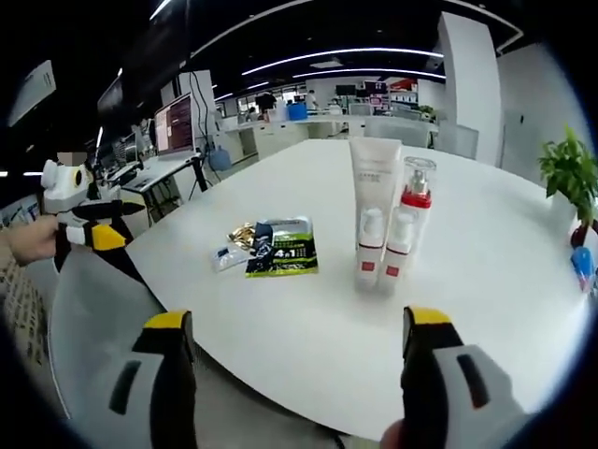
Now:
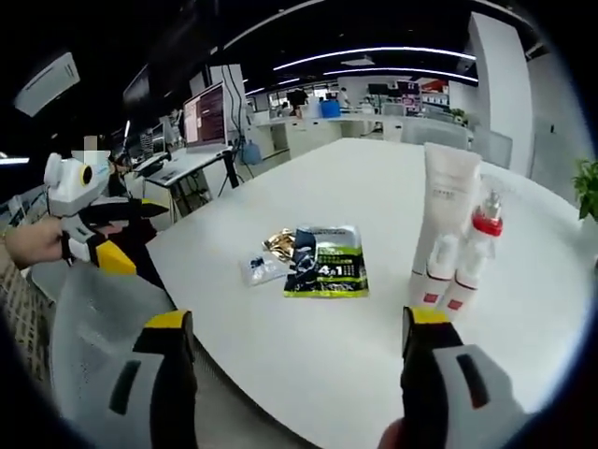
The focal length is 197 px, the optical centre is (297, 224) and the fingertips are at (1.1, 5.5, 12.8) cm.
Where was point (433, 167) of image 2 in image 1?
[357, 156]
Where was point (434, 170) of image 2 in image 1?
[359, 158]
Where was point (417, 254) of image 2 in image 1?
[356, 231]
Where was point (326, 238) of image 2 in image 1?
[282, 228]
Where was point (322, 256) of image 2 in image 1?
[277, 242]
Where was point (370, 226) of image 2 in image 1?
[323, 216]
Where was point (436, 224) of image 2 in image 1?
[366, 203]
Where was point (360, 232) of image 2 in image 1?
[312, 221]
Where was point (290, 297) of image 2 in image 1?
[250, 278]
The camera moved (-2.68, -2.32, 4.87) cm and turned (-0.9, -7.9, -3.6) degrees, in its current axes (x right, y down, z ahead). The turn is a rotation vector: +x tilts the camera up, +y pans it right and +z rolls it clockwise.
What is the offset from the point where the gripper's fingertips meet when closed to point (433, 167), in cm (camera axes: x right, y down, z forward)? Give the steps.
Match in image 1: (357, 156)
Lens distortion: too large to triangulate
Estimated depth ≈ 14.7 cm
Right of the camera ≈ 12.7 cm
Down from the camera ≈ -5.3 cm
From the fingertips = (right, down, depth) − fingertips = (12.7, -5.3, 14.7) − (1.1, 5.5, 12.8) = (11.6, -10.8, 1.9) cm
Between the fingers? no
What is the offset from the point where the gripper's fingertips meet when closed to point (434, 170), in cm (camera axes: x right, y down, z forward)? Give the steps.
Match in image 1: (359, 158)
Lens distortion: too large to triangulate
Estimated depth ≈ 14.7 cm
Right of the camera ≈ 13.0 cm
Down from the camera ≈ -5.0 cm
From the fingertips = (right, down, depth) − fingertips = (13.0, -5.0, 14.7) − (1.1, 5.5, 12.8) = (11.9, -10.5, 1.9) cm
Between the fingers? no
